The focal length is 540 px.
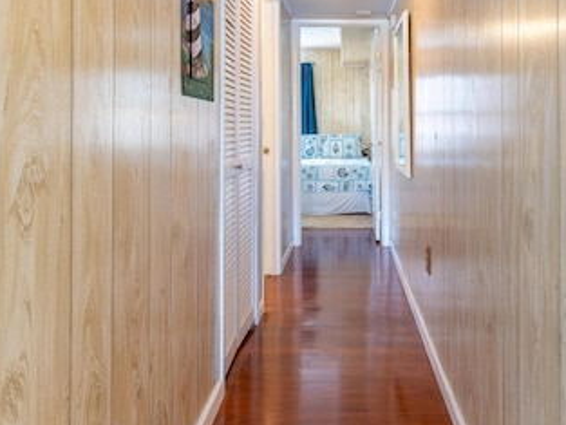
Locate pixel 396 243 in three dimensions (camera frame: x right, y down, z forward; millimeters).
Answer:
(976, 244, 4616)

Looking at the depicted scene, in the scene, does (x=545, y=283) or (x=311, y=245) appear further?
(x=311, y=245)

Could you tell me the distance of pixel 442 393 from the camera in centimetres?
249

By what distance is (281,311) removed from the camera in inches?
143

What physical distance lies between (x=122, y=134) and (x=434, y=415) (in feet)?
5.78

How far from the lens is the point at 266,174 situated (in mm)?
4218

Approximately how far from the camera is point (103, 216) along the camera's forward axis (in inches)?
49.4

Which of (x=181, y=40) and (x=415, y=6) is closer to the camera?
(x=181, y=40)

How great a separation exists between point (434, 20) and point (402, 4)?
161cm

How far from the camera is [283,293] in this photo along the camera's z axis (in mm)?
4007

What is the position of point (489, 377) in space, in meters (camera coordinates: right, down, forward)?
(0.64, 0.50, 1.71)

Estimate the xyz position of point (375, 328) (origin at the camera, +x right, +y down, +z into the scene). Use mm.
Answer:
(559, 676, 3319)

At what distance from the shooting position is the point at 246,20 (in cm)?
297

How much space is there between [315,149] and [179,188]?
6681 millimetres

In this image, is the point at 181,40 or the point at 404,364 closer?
the point at 181,40

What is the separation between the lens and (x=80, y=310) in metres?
1.17

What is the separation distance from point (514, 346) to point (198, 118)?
132 cm

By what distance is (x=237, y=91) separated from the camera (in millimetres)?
2797

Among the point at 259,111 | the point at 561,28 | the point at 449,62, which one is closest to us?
the point at 561,28

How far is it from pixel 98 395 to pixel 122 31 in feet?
2.75

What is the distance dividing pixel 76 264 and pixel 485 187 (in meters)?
1.21

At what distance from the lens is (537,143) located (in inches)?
47.8

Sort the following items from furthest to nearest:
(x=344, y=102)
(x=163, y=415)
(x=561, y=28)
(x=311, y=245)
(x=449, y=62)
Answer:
1. (x=344, y=102)
2. (x=311, y=245)
3. (x=449, y=62)
4. (x=163, y=415)
5. (x=561, y=28)
